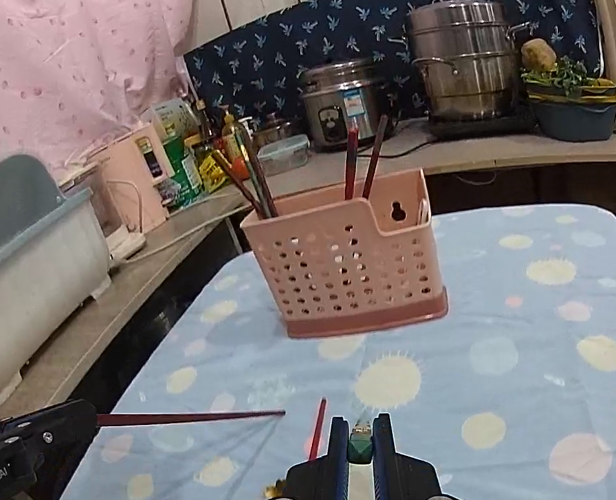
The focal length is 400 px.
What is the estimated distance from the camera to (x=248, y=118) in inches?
56.66

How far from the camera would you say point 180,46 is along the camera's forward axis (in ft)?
4.457

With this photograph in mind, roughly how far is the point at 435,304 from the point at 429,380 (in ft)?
0.326

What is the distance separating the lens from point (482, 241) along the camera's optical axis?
0.519 meters

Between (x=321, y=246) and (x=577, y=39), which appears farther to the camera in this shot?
(x=577, y=39)

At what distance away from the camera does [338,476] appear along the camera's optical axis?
81 millimetres

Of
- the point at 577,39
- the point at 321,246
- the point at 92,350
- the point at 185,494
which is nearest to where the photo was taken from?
the point at 185,494

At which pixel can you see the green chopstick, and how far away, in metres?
(360, 444), 0.109 metres

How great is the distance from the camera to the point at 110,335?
1.703ft

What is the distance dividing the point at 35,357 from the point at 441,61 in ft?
3.423

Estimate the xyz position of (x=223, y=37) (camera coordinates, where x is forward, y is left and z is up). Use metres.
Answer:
(1.336, 0.333, 0.809)

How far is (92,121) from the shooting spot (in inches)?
38.71

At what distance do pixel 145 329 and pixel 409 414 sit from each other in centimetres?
65.0

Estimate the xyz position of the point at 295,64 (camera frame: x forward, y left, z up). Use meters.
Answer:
(1.338, 0.063, 0.673)

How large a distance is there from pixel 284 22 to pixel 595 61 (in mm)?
1023

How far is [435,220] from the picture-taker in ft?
2.058

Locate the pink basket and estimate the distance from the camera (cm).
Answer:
(347,266), 39.7 cm

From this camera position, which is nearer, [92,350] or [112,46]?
[92,350]

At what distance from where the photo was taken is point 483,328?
36.0 cm
